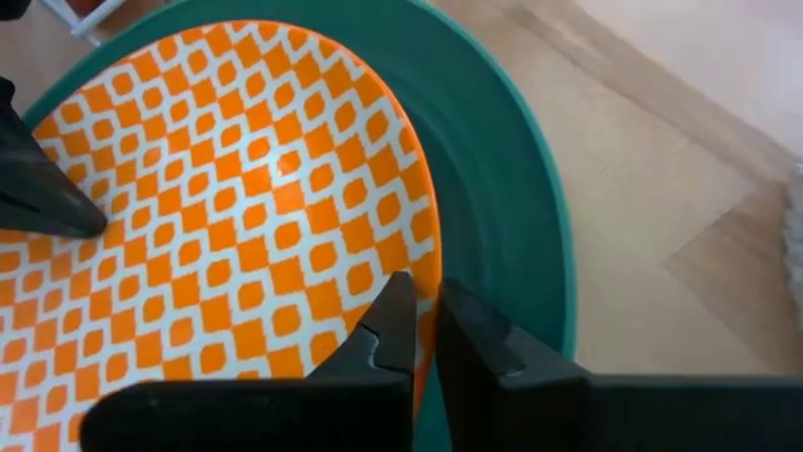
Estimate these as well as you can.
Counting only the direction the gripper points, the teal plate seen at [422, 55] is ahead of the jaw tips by 67mm.
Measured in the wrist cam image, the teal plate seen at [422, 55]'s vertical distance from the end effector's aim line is 60mm up.
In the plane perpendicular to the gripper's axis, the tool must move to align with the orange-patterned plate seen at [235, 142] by 77mm left and 28mm up.
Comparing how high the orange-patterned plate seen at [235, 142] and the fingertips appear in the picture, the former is higher.
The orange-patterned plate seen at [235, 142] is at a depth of 164mm.
